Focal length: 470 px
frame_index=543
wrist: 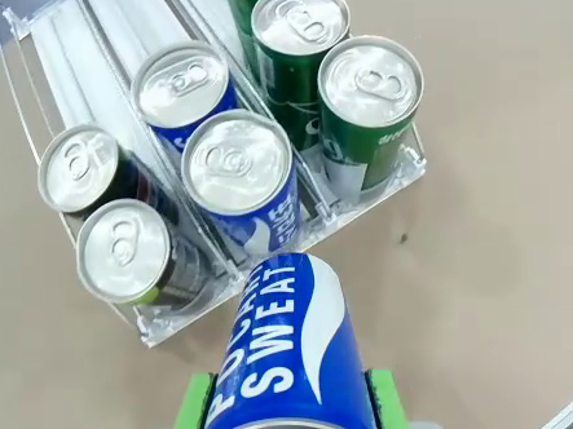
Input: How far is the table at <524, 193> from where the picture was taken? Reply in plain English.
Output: About 344 mm from the camera.
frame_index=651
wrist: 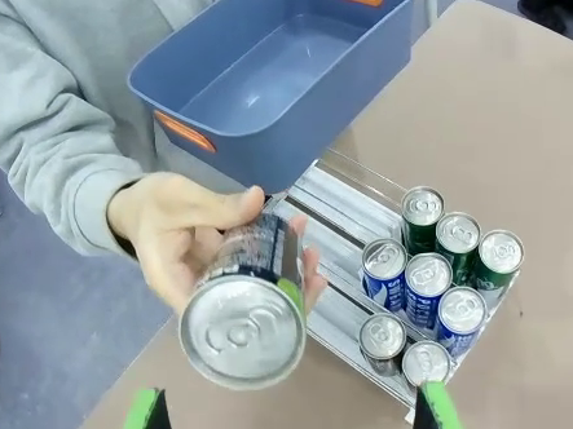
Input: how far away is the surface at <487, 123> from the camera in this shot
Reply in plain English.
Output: About 719 mm.
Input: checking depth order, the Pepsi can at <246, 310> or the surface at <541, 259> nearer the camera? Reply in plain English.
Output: Looks like the Pepsi can at <246, 310>.
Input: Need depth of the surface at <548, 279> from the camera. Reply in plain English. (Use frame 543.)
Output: About 325 mm.
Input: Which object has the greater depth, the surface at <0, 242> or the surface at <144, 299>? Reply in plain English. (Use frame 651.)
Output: the surface at <0, 242>
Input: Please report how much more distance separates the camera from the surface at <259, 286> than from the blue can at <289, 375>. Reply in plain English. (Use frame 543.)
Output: I'd say 64 mm.
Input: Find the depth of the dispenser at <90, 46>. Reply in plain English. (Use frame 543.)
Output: Roughly 407 mm from the viewpoint.
